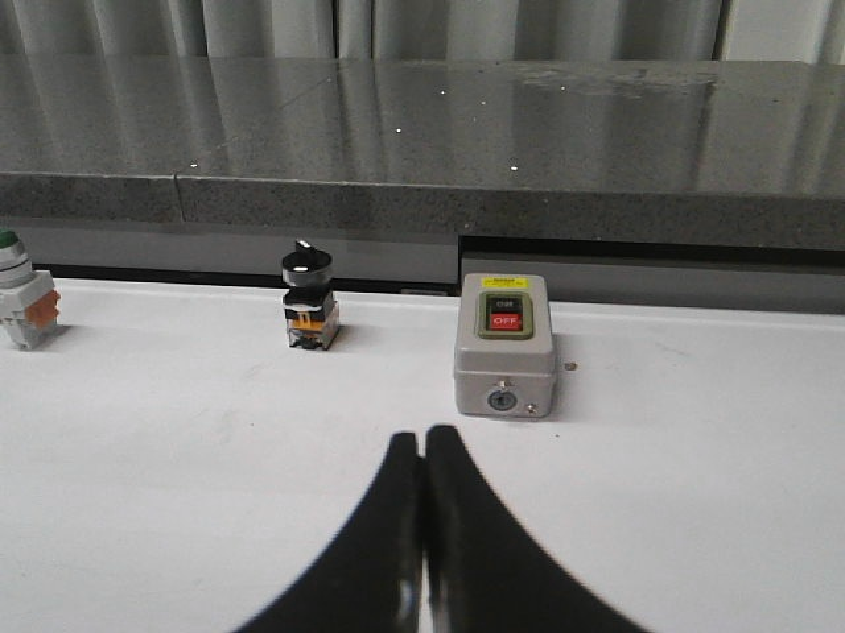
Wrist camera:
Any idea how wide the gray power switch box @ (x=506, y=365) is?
Approx. 5.8 cm
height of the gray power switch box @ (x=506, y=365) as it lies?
Approx. 5.3 cm
